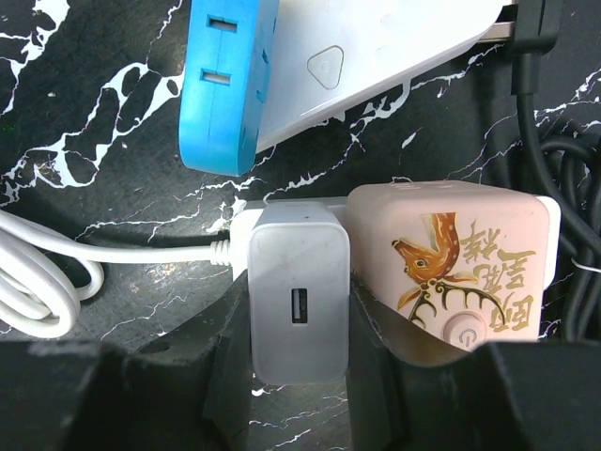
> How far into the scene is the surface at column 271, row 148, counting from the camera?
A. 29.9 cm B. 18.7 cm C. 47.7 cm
B
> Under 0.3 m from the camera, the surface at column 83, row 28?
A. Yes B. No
A
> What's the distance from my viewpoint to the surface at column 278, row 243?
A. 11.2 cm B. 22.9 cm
A
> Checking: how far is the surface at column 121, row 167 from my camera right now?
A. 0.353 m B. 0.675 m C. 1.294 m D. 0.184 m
D
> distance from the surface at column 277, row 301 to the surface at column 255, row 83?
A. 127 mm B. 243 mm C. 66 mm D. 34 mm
C
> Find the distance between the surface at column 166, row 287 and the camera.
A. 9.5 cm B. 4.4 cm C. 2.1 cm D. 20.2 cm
D
